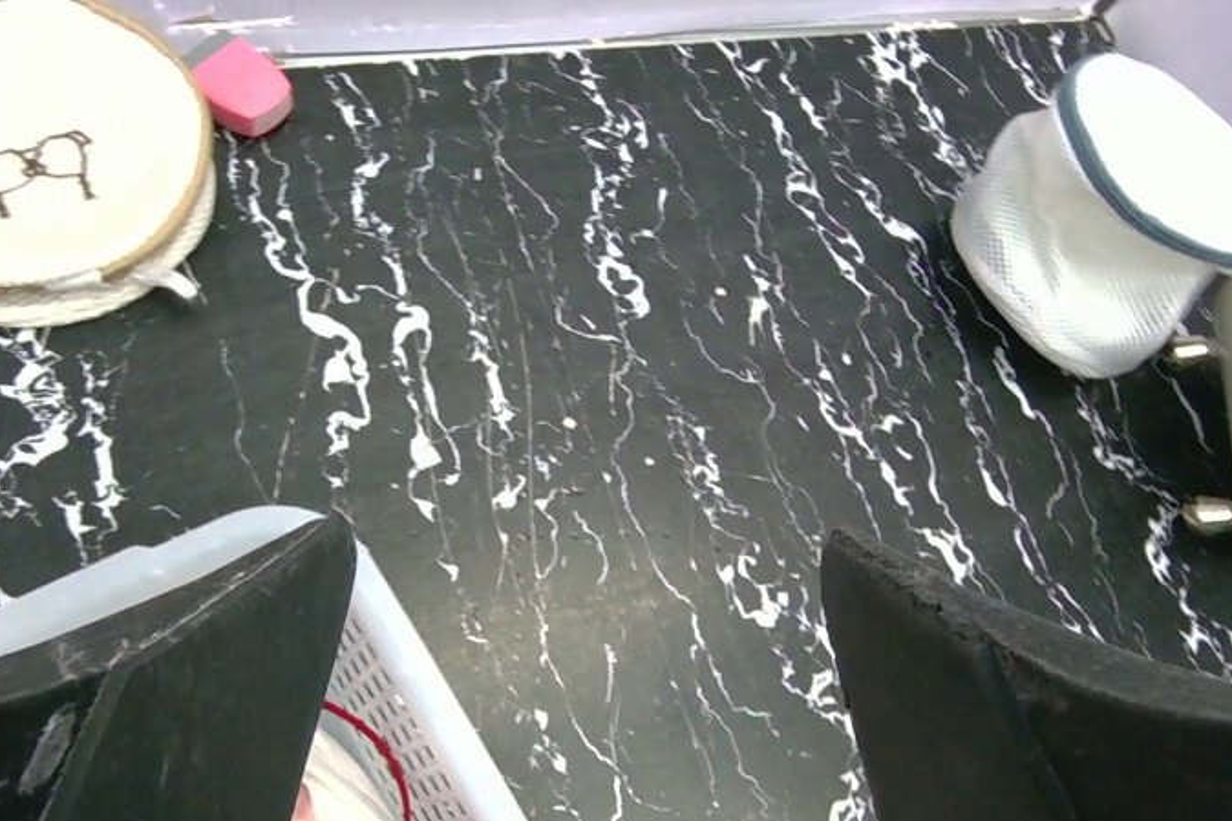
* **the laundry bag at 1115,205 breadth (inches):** 7.7
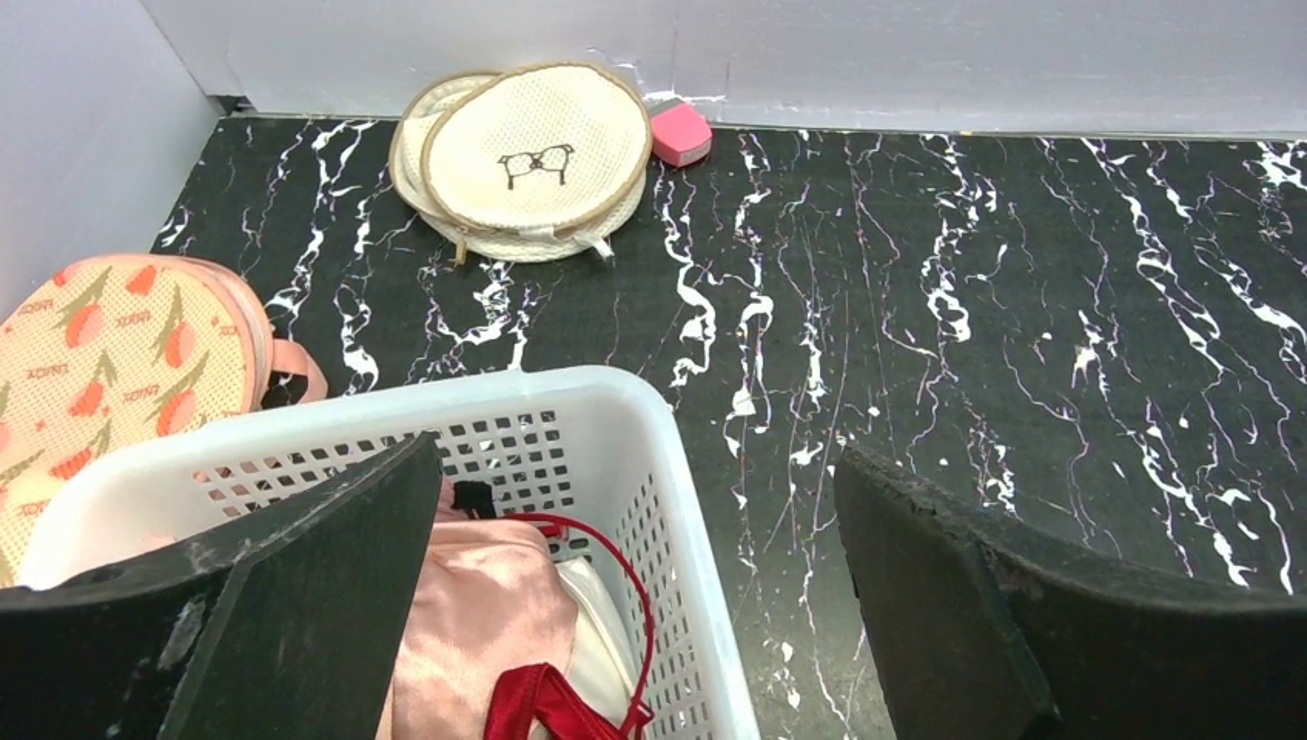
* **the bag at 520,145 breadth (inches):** 7.3
